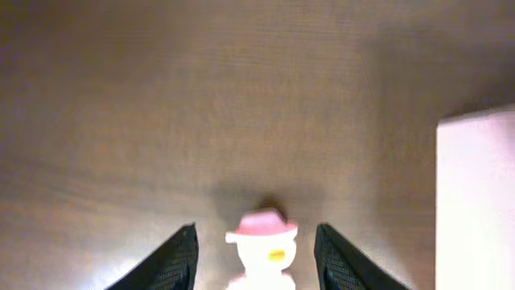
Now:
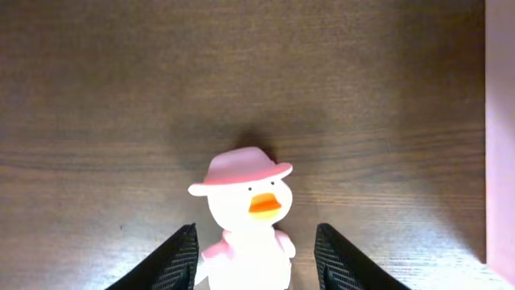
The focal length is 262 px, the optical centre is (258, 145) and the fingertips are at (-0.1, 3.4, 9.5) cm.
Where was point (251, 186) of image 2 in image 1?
[268, 240]
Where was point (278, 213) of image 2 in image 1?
[286, 260]
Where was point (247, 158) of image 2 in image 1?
[267, 219]
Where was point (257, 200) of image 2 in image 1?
[273, 251]
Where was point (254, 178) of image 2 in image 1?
[271, 233]
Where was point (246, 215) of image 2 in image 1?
[263, 260]
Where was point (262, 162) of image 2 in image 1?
[277, 222]
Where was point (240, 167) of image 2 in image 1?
[261, 225]
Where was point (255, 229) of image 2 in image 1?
[269, 269]
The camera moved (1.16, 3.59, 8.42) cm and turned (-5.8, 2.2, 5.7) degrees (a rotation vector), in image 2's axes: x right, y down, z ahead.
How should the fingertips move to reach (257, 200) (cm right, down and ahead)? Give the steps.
Same point in image 1: (273, 251)
Lens distortion: small
Without the rotation = (273, 251) rotated by (5.8, -2.2, -5.7) degrees = (271, 220)
Parallax in y = 220 - 200 = 20 px
Pixels from centre = 220 - 145 = 75 px
Depth = (focal length · move down - pixels from centre · move ahead) / parallax = (262 · 3.59 - 75 · 8.42) / 20 = (940.58 - 631.5) / 20 = 309.08 / 20 = 15.5 cm
Right of the camera = (x - centre x) · depth / focal length = (257 - 258) · 15.5 / 262 = -0.1 cm
Down from the camera = (y - centre y) · depth / focal length = (200 - 145) · 15.5 / 262 = 3.3 cm
From the fingertips = (right, down, depth) - fingertips = (-0.1, 3.3, 15.5) - (-0.1, 3.4, 9.5) = (0.0, -0.1, 6.0) cm
Would the fingertips close on that exact spot? no
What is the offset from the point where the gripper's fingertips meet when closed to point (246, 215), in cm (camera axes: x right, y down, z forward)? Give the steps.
Same point in image 1: (263, 260)
Lens distortion: small
Without the rotation = (263, 260) rotated by (5.8, -2.2, -5.7) degrees = (263, 229)
Parallax in x = 263 - 246 = 17 px
Pixels from centre = 263 - 258 = 5 px
Depth = (focal length · move right - pixels from centre · move ahead) / parallax = (262 · 1.16 - 5 · 8.42) / 17 = (303.92 - 42.1) / 17 = 261.82 / 17 = 15.4 cm
Right of the camera = (x - centre x) · depth / focal length = (246 - 258) · 15.4 / 262 = -0.7 cm
Down from the camera = (y - centre y) · depth / focal length = (215 - 145) · 15.4 / 262 = 4.1 cm
From the fingertips = (right, down, depth) - fingertips = (-0.7, 4.1, 15.4) - (-0.1, 3.4, 9.5) = (-0.6, 0.7, 5.9) cm
Would the fingertips close on that exact spot? no
